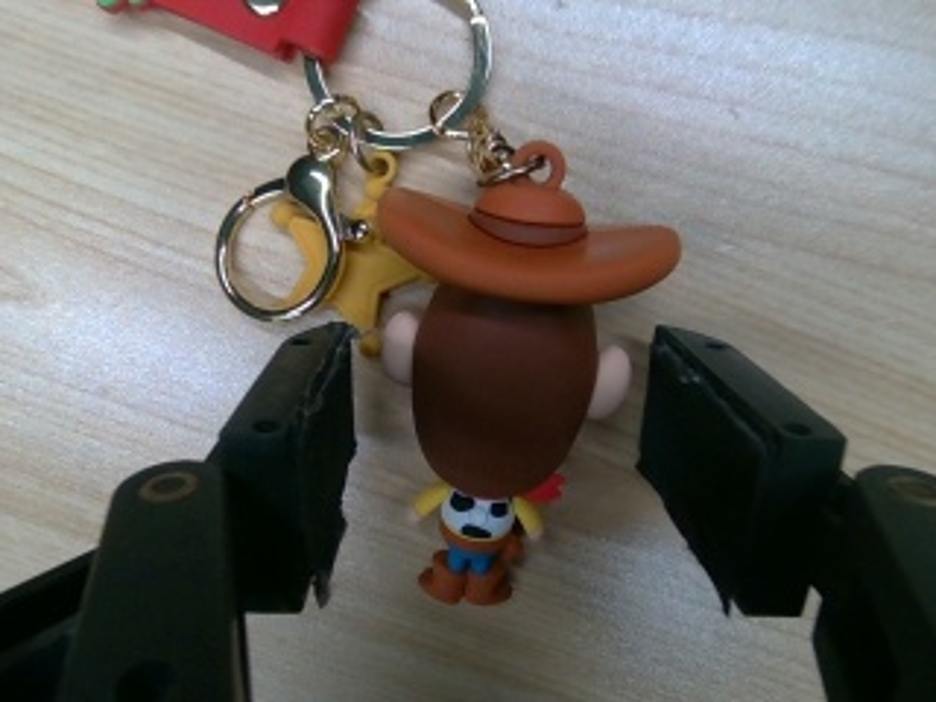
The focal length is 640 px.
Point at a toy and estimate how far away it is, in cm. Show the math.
Pixel: (504, 370)
Edges: (386, 234), (619, 400)
Size in the image = sqrt((619 - 386)^2 + (400 - 234)^2) = 286 px
True size: about 3.6 cm
Depth = focal length * true size / size in the image = 640 * 3.6 / 286 = 8.1 cm
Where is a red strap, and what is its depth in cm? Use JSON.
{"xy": [282, 30], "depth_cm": 9.8}
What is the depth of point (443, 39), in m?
0.103
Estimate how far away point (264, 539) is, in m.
0.069
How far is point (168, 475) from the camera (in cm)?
6.5
